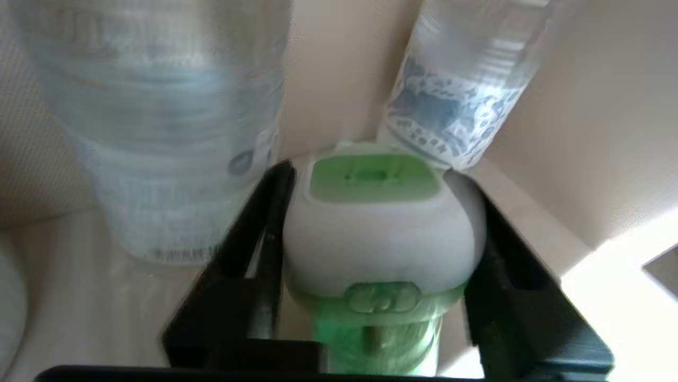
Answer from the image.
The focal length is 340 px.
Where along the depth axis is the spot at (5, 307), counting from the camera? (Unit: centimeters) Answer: 11.7
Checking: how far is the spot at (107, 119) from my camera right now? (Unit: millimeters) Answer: 86
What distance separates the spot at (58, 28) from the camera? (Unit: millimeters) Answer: 71
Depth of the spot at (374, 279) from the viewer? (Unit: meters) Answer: 0.079
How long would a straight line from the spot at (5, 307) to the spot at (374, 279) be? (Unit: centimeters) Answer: 13.1
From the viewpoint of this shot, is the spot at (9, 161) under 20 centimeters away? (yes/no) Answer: yes
